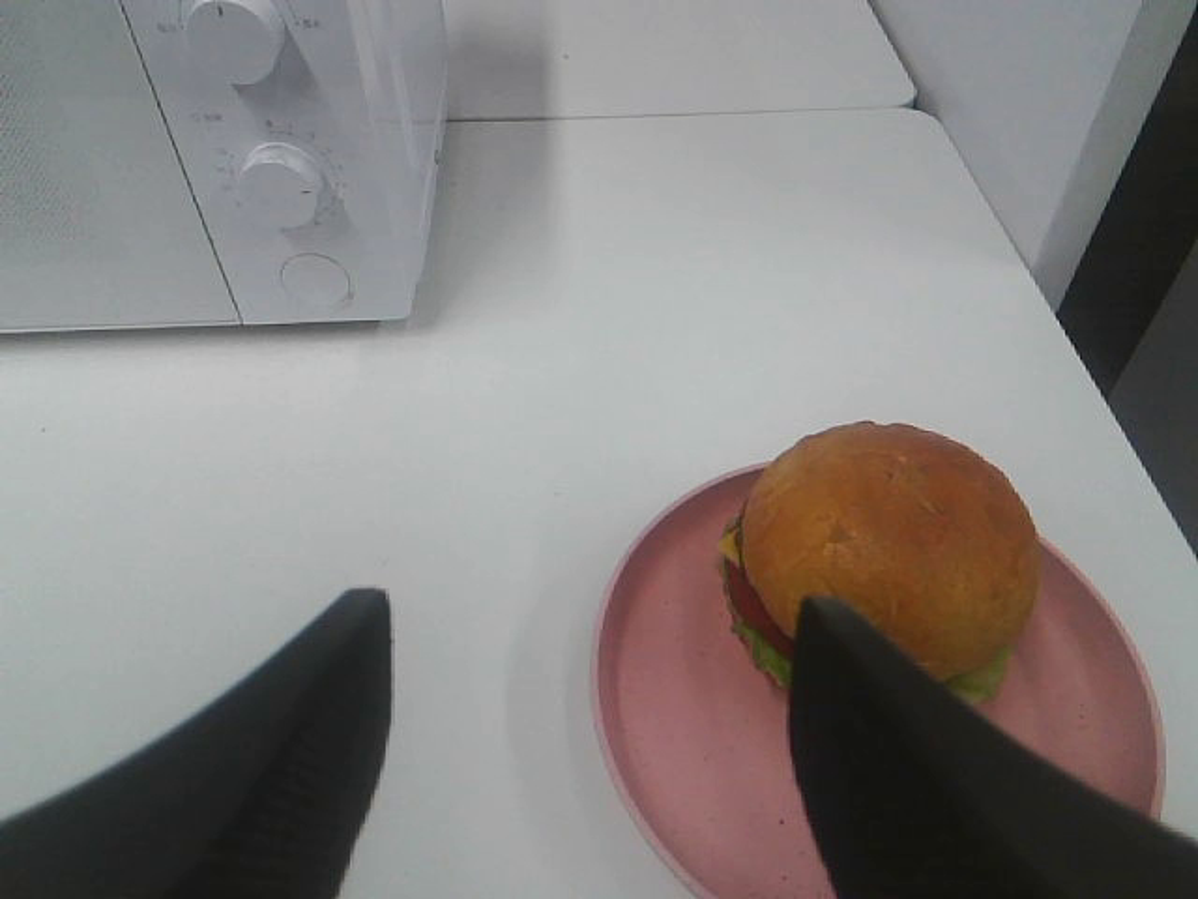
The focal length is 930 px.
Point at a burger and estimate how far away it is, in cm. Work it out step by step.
Pixel: (890, 534)
Endpoints: (721, 547), (1040, 571)
Span in the image = √((1040 − 721)² + (571 − 547)²) = 320 px
True span ≈ 11.5 cm
Distance from the camera = focal length × true span ÷ span in the image = 930 × 11.5 ÷ 320 = 33.4 cm
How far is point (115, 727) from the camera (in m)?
0.376
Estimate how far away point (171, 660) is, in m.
0.394
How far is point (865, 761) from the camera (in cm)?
9.8
